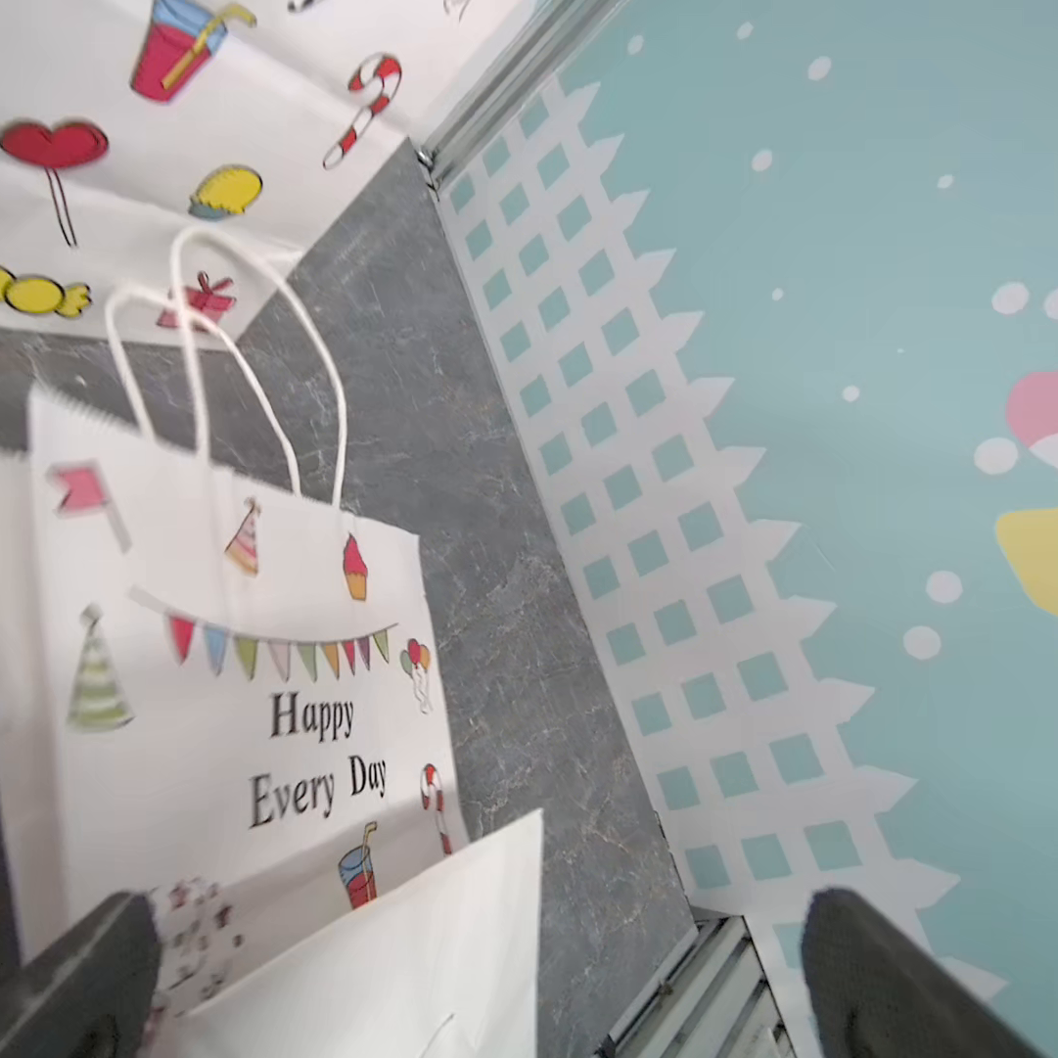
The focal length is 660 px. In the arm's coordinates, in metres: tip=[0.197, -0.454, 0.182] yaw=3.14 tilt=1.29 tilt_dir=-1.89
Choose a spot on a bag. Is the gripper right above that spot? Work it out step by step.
Bag: pixel (266, 797)
Spot straight below the gripper: (41, 1035)
Error right in the picture ≈ 0.051 m
Error up in the picture ≈ 0.075 m
Picture right, in the arm's axes = (cos(yaw), sin(yaw)) = (cos(3.14), sin(3.14)) = (-1.000, 0.002)
Picture up, in the arm's axes = (-sin(yaw), cos(yaw)) = (-0.002, -1.000)
Move = error right · picture right + error up · picture up = 0.051 · (-1.000, 0.002) + 0.075 · (-0.002, -1.000) = (-0.051, -0.075) m
Target = tip + move = (0.197, -0.454) + (-0.051, -0.075) = (0.146, -0.529) m
Length of the move = √((-0.051)² + (-0.075)²) = 0.091 m
Lined up (within 0.02 m)? 0.091 ≥ 0.02, so no
